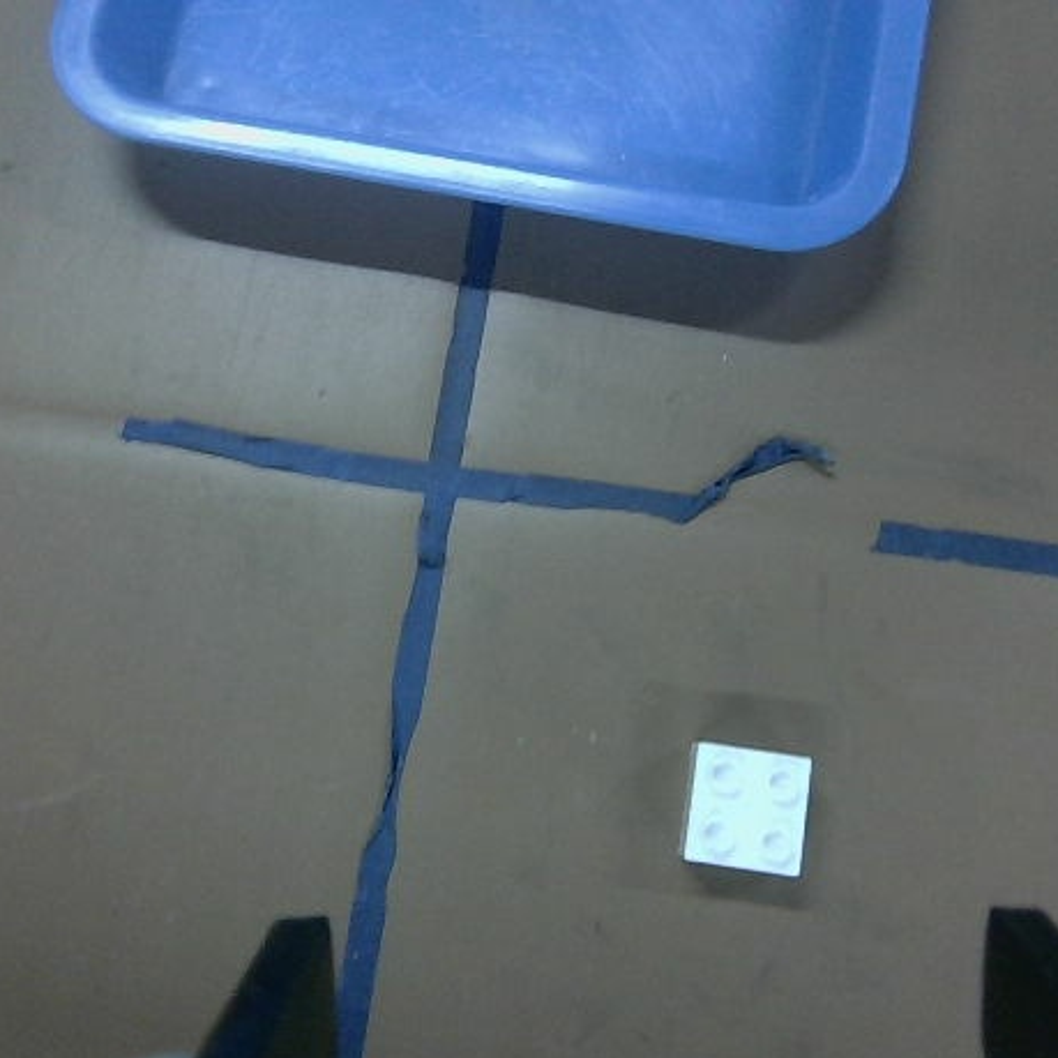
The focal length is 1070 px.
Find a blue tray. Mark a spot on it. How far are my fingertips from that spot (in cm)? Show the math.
Where the fingertips would meet: pixel (652, 939), depth ≈ 16.0 cm
Blue tray: pixel (731, 121), depth ≈ 35.4 cm
Forward = object depth − fingertip depth = 35.4 − 16.0 = 19.4 cm
Right of the fingertips ≈ 4.0 cm
Down from the fingertips ≈ -20.0 cm
Distance = √(forward² + right² + down²) = √(19.4² + 4.0² + (-20.0)²) = 28.1 cm
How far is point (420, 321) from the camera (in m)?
0.343
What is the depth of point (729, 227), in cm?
31.2
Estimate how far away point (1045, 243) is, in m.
0.346
